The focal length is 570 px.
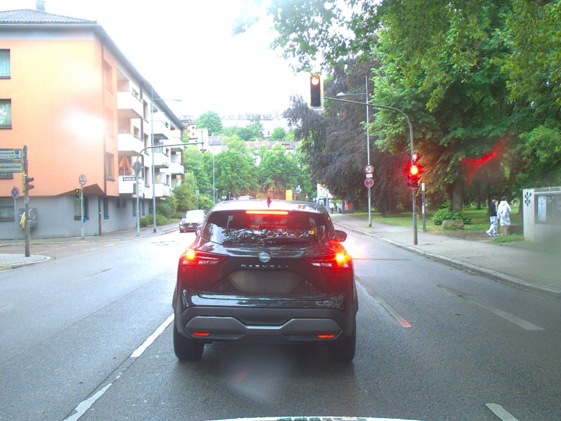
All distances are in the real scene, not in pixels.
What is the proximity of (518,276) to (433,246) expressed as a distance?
8.95m

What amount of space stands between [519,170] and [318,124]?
110 feet

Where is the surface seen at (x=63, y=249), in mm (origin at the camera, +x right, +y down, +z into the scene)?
(-9824, 1668, 25863)

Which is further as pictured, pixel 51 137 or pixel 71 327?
pixel 51 137

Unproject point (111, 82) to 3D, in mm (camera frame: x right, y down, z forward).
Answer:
(-11267, -8142, 38037)

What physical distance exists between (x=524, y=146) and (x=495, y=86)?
13.0 feet

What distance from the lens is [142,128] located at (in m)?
47.6

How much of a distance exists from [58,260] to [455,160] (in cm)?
2236

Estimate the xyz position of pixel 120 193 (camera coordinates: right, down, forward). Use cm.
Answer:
(-1103, -110, 3921)

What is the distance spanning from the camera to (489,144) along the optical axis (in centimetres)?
3358

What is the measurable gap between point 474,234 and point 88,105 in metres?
22.7

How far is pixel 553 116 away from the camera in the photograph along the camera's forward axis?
29.2 m

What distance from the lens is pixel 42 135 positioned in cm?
3341

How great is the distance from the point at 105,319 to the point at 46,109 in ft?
93.5

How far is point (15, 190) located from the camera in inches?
1252

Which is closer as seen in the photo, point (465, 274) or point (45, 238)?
point (465, 274)

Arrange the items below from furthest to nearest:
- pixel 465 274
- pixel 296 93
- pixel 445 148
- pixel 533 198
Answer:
pixel 296 93 > pixel 445 148 > pixel 533 198 > pixel 465 274

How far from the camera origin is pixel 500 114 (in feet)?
122

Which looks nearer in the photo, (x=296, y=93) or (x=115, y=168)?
(x=115, y=168)

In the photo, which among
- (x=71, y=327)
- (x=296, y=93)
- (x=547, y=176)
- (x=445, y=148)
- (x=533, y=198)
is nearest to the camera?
(x=71, y=327)

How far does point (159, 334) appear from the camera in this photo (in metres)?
7.07

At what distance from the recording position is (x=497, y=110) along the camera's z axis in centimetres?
3648

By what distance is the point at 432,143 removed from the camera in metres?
35.1
